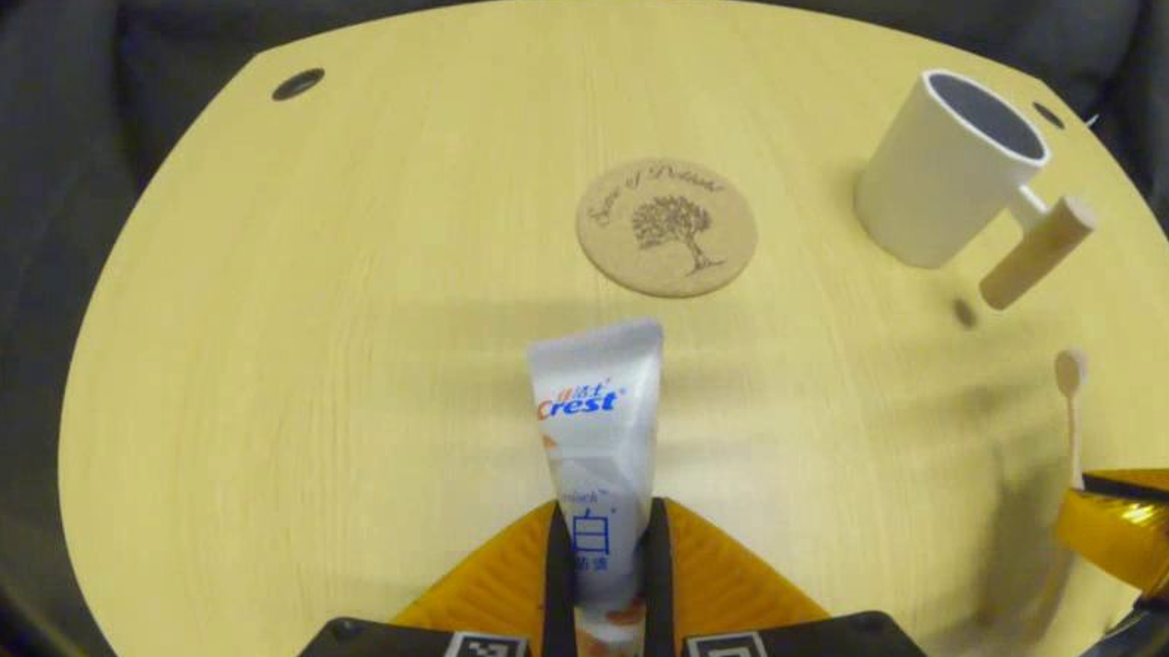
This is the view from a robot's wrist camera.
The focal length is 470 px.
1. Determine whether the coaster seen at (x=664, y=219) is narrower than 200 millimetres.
Yes.
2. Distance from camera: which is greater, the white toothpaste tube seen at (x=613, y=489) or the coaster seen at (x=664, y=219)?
coaster
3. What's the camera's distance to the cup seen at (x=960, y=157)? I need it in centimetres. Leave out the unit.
17.0
